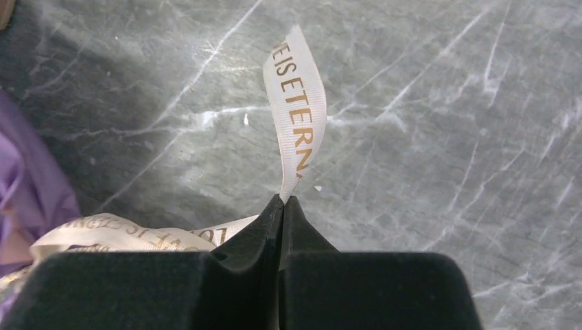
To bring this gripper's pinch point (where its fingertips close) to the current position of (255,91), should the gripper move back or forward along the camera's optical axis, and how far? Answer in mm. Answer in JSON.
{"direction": "forward", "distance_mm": 74}

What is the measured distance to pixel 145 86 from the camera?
0.757ft

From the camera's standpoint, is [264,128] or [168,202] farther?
[168,202]

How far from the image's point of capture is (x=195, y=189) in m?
0.25

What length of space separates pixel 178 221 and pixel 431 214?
0.21 m

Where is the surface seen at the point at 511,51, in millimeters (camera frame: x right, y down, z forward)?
(146, -76, 199)

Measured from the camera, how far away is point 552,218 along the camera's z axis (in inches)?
8.83

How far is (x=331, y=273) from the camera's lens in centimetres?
3.2

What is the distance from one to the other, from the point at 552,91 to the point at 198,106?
254mm

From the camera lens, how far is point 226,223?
252 mm

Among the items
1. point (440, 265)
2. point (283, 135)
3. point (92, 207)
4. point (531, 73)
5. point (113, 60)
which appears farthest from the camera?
point (92, 207)

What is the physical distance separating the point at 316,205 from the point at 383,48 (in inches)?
4.98

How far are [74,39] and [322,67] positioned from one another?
19.3cm

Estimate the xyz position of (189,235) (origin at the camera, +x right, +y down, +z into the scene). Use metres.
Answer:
(-0.087, 0.058, 0.242)

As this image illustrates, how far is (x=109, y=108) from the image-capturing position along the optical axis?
0.24 meters

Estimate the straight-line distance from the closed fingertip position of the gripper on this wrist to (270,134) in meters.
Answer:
0.09

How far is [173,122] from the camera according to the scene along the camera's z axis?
235mm

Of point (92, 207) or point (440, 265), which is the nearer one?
point (440, 265)

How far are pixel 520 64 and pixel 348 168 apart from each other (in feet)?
0.45

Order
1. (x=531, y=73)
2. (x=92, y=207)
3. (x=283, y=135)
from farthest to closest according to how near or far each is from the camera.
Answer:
(x=92, y=207) > (x=531, y=73) > (x=283, y=135)

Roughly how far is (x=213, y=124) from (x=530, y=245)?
266 millimetres

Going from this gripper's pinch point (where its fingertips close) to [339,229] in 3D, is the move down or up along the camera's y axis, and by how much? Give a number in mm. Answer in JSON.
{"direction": "down", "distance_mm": 35}

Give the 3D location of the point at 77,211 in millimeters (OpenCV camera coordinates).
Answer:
(-181, 40, 245)

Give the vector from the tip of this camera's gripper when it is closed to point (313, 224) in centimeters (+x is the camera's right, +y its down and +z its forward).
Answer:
(2.0, 3.1, 9.6)

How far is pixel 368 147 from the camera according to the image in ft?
0.74

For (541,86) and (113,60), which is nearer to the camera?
(541,86)

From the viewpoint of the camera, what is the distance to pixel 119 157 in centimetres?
24.7
